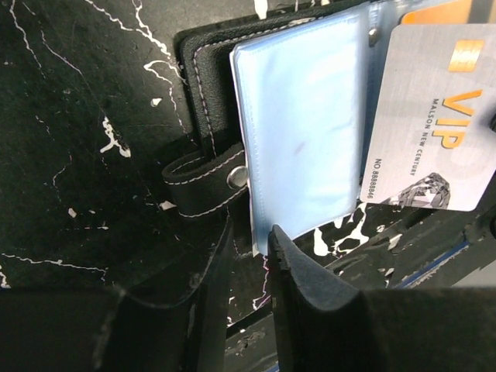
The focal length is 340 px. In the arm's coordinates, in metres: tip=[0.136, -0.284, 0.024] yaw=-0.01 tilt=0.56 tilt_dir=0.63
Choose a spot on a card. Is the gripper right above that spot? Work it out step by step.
Card: pixel (461, 67)
Where the gripper would land: (248, 229)
Gap right in the picture ≈ 0.072 m
Gap up in the picture ≈ 0.068 m
Picture right, in the arm's axes = (cos(yaw), sin(yaw)) = (cos(-0.01), sin(-0.01)) = (1.000, -0.010)
Picture up, in the arm's axes = (-sin(yaw), cos(yaw)) = (0.010, 1.000)
Move = gap right * picture right + gap up * picture up = 0.072 * (1.000, -0.010) + 0.068 * (0.010, 1.000) = (0.073, 0.067) m
Target = tip + move = (0.136, -0.284) + (0.073, 0.067) = (0.209, -0.217) m
Length of the move = sqrt(0.073^2 + 0.067^2) = 0.099 m
Lined up (within 0.02 m)? 0.099 >= 0.02, so no
